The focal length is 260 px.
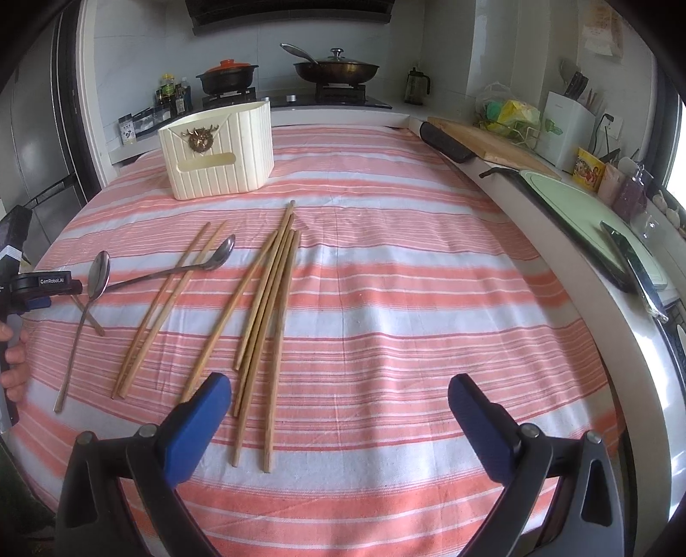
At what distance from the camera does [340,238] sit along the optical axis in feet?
0.914

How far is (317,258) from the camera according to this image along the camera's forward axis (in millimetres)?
256

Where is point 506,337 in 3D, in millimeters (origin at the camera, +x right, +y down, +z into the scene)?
(148, 36, 196)

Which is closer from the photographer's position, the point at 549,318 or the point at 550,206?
the point at 549,318

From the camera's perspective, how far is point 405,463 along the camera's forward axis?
0.132m

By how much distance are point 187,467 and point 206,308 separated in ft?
0.551

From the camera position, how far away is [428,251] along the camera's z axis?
0.269 m

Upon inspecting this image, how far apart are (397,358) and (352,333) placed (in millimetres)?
39

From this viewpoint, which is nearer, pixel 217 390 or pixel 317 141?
pixel 217 390

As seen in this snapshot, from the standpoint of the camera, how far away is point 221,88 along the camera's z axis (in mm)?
688

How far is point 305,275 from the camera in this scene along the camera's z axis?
0.240m

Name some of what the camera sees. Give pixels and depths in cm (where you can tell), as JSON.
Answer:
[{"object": "knife", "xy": [634, 261]}, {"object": "box", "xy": [218, 150], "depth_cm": 29.6}, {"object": "cutting board", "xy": [492, 142], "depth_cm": 43.3}]

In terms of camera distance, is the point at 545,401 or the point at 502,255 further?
the point at 502,255

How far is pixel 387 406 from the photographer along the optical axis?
159 millimetres

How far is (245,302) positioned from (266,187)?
222mm

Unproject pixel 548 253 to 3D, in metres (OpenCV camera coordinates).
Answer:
(0.263, -0.054, 0.250)

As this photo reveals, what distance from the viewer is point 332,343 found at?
19.3cm

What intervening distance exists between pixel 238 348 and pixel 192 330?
4.7cm
